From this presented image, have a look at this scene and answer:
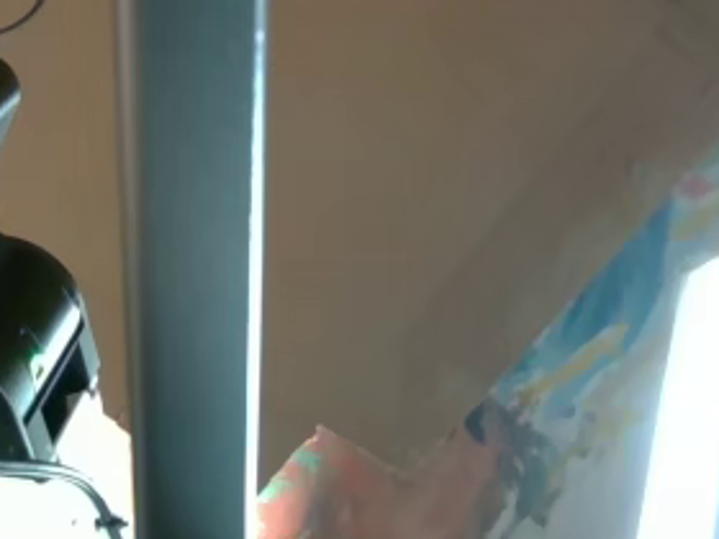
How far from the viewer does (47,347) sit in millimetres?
286

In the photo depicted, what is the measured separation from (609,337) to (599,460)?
1.391ft

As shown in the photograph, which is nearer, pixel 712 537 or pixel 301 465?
pixel 712 537

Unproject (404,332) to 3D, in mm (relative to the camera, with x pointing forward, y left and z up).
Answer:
(1036, -50, -77)

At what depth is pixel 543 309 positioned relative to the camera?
1.041 metres

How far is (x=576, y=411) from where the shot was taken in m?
2.809

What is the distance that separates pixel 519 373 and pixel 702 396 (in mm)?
641

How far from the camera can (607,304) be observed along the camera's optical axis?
2.713m

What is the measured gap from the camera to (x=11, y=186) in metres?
0.911

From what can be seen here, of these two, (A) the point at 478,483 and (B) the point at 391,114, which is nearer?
(B) the point at 391,114

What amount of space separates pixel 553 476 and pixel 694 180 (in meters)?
1.028

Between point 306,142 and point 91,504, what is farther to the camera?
point 306,142

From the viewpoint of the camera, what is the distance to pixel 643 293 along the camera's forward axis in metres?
2.703

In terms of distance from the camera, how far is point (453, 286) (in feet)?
3.351

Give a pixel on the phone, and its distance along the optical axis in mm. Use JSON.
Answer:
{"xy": [191, 216], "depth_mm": 53}

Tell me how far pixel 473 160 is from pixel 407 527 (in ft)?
7.059

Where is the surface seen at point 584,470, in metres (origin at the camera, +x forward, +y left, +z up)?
(2.874, -0.721, -0.664)

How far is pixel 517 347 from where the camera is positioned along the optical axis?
3.461ft
